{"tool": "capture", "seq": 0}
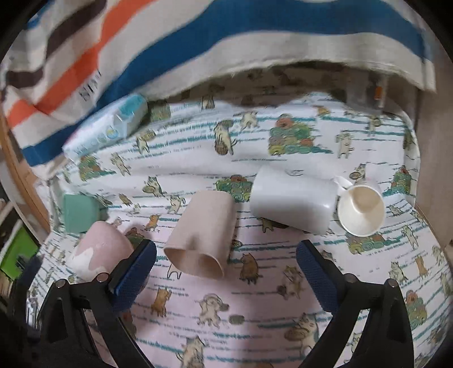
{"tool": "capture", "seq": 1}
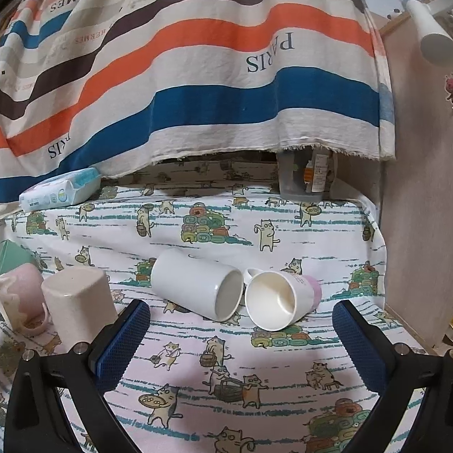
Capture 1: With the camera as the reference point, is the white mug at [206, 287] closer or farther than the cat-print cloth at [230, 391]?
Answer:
farther
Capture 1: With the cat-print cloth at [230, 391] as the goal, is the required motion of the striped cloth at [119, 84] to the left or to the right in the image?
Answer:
right
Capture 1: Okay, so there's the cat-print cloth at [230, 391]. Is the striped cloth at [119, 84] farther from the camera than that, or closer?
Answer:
farther
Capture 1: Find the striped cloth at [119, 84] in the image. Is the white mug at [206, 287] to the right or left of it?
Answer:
right
